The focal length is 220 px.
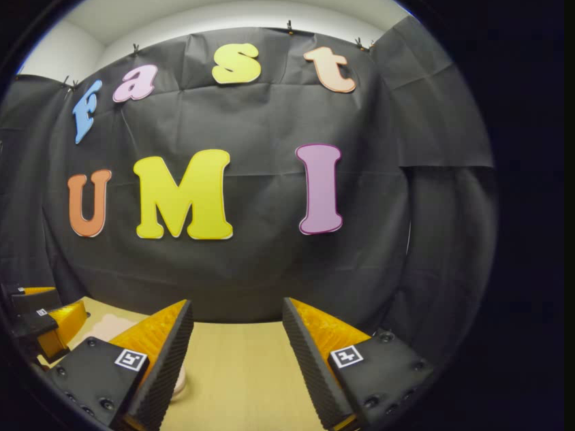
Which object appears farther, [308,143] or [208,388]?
[308,143]

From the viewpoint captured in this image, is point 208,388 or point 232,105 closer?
point 208,388

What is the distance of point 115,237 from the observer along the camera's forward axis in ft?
2.048

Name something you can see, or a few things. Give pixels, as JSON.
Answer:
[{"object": "suitcase", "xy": [109, 325]}]

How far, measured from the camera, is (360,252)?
2.533 feet

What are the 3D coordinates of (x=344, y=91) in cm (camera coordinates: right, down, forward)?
(25.1, -53.4, 72.8)

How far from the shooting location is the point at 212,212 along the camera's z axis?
676 mm

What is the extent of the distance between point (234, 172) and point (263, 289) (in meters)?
0.449

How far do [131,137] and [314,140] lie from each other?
64.5 centimetres

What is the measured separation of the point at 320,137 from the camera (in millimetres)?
714

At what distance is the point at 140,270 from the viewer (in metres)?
0.652

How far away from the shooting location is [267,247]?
70.9cm

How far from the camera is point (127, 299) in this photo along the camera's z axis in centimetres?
65.1

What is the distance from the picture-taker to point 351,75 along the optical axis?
740mm

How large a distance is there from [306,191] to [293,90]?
41.9 centimetres

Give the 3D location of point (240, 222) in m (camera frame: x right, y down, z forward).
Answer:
(-0.147, 0.025, 0.691)

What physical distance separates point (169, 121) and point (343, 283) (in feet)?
2.932
